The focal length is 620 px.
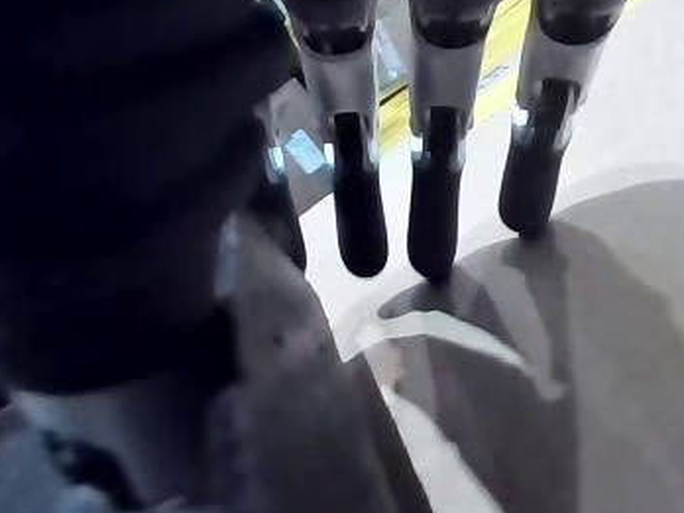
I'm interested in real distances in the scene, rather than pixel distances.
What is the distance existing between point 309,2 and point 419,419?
2.86 inches

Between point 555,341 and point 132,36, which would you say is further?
point 555,341

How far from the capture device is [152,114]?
0.075 metres

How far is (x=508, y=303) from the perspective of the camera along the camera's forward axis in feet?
0.411

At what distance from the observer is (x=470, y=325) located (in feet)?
0.411

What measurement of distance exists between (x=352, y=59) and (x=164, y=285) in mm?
62

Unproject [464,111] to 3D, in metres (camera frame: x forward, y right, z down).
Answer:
(0.129, 0.026, -0.030)

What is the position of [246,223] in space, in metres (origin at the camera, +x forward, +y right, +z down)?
(0.133, -0.020, -0.007)

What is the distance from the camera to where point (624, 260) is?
0.393 feet

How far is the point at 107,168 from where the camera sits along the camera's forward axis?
3.05 inches

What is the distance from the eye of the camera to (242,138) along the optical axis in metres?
0.080

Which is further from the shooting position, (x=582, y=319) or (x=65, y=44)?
(x=582, y=319)

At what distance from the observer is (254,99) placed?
0.243 ft

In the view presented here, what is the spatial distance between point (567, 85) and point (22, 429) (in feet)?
0.427

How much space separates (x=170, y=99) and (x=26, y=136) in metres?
0.017

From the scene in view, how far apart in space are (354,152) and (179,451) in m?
0.075

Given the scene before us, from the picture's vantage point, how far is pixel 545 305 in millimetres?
120

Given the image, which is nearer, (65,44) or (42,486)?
(65,44)

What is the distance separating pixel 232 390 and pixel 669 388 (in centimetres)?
6.5

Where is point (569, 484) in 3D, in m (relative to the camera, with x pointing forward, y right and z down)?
(0.083, 0.031, 0.031)

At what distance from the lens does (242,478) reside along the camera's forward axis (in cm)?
8.2
